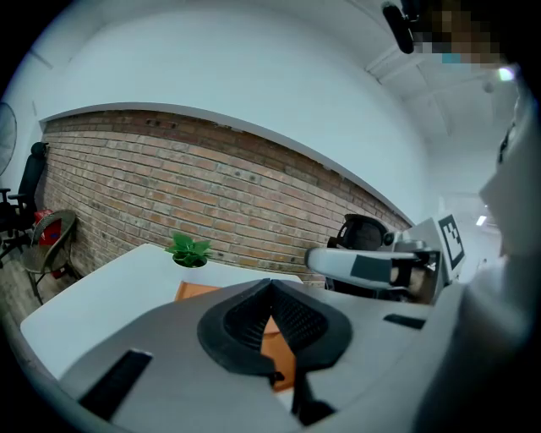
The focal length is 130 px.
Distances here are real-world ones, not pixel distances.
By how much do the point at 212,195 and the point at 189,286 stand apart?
48.8 cm

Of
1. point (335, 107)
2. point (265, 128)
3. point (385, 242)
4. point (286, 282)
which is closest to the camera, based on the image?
point (286, 282)

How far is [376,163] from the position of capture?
784 millimetres

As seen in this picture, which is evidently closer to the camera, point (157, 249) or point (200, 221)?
point (157, 249)

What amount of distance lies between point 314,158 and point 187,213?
0.791 meters

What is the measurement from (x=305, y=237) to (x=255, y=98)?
860mm

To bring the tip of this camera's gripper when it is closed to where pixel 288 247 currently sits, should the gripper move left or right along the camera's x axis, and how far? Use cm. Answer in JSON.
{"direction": "right", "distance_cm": 10.8}

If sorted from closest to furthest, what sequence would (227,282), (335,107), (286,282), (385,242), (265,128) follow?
(286,282) → (385,242) → (227,282) → (265,128) → (335,107)

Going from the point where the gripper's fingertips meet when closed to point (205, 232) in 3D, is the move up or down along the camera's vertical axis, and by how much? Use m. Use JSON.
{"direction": "down", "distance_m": 0.038}

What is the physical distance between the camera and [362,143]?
2.366ft

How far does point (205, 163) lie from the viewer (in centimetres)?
61.8

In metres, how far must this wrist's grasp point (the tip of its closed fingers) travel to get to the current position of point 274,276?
0.556

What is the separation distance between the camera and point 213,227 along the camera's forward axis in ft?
2.185

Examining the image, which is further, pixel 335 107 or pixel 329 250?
pixel 335 107

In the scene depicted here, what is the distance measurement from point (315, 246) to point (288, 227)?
26.2cm

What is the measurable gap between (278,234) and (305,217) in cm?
20.8

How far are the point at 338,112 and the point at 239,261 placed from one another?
1.142 meters

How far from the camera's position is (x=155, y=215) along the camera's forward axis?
1.870 feet

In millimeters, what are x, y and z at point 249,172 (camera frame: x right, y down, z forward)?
(-115, -237, 685)

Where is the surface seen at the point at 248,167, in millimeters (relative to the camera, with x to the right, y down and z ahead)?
(-120, -270, 680)

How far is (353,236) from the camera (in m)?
0.501

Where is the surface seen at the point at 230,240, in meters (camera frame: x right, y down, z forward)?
(-0.228, 0.142, 0.698)

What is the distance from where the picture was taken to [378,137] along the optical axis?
76.9 centimetres

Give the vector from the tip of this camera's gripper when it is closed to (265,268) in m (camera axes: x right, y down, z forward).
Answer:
(-0.038, 0.282, 0.663)

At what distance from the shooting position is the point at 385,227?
1.303 ft

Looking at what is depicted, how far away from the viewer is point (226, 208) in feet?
2.214

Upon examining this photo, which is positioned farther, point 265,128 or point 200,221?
point 200,221
